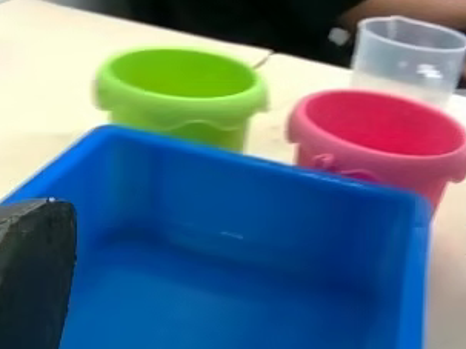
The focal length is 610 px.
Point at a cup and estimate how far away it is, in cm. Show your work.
Position in the image: (412, 59)
Edges: (356, 46), (460, 71)
Size in pixels = √((460 - 356)² + (71 - 46)²) = 107 px
Physical size ≈ 9.2 cm
Distance from the camera = focal length × physical size / size in pixels = 610 × 9.2 / 107 = 52.4 cm
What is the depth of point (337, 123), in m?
0.45
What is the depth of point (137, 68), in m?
0.46
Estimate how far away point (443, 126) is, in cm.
42.9
